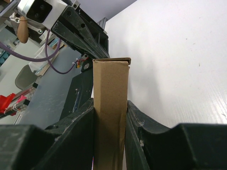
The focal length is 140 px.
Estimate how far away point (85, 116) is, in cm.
9.3
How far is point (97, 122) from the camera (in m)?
0.113
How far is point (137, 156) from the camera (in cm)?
7.4
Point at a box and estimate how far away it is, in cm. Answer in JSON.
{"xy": [110, 81], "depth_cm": 11.1}
